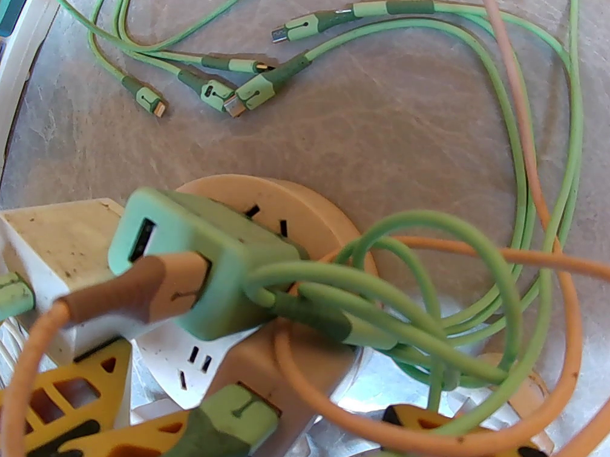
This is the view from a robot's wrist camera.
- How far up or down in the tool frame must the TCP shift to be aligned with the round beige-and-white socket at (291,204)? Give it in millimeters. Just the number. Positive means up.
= 24
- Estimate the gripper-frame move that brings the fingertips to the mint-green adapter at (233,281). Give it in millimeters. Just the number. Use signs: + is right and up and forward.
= (-14, 31, 12)
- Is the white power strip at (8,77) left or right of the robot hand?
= left
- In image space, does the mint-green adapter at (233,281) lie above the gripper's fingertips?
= yes
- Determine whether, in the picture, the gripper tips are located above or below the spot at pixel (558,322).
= below
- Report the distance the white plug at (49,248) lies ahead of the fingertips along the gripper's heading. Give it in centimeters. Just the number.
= 2.7
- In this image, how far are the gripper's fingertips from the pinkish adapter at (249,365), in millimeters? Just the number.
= 19
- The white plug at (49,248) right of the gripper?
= no
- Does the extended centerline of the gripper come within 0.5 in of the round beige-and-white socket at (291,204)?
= no
